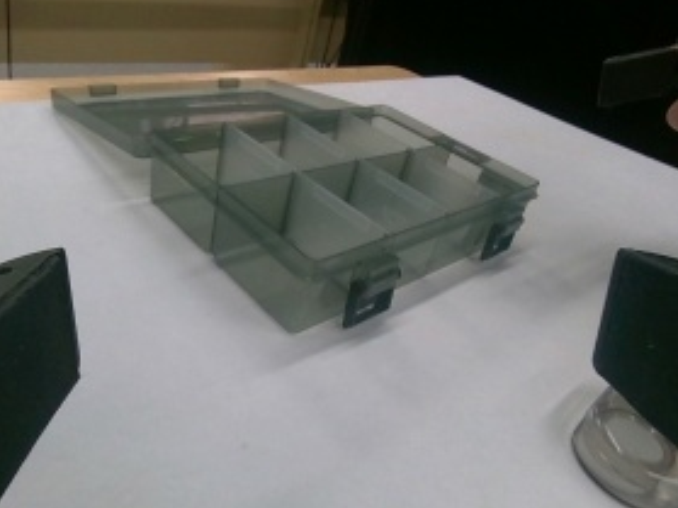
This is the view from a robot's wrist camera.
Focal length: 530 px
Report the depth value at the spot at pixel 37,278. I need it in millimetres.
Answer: I'd say 72 millimetres.
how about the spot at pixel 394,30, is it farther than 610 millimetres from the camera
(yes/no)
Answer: Yes
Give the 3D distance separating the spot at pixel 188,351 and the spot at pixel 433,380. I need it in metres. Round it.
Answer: 0.10 metres or so.
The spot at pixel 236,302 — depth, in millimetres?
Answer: Close to 236 millimetres.
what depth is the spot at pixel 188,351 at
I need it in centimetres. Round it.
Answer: It's 20 centimetres away.
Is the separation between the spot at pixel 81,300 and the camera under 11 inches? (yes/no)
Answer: Yes
